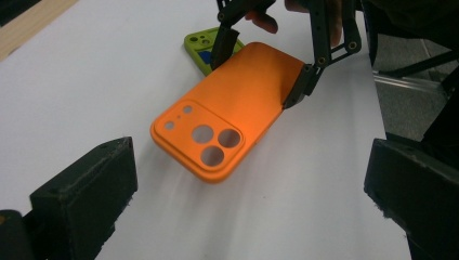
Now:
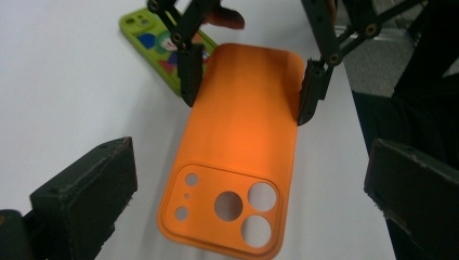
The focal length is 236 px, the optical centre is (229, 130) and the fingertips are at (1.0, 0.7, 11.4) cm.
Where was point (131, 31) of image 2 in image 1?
[194, 48]
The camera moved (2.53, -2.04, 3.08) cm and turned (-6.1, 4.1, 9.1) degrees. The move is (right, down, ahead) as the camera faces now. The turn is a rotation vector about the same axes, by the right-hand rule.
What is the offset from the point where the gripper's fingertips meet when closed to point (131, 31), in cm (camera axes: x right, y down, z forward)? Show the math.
Match in image 1: (194, 48)
Lens distortion: small
With the camera's turn undone = (194, 48) rotated by (6.1, -4.1, -9.1) degrees = (159, 26)
Shift in x = 159 - 131 = 28 px
Pixels from centre = 159 - 229 = -70 px
Depth = (focal length * move right - pixels from centre * move ahead) / shift = (236 * 2.53 - (-70) * 3.08) / 28 = (597.08 - (-215.6)) / 28 = 812.68 / 28 = 29.0 cm
Right of the camera ≈ -12.2 cm
Down from the camera ≈ -12.2 cm
From the fingertips = (right, down, depth) - fingertips = (-12.2, -12.2, 29.0) - (1.0, 0.7, 11.4) = (-13.2, -12.9, 17.6) cm
Would closing now pinch that exact spot? no
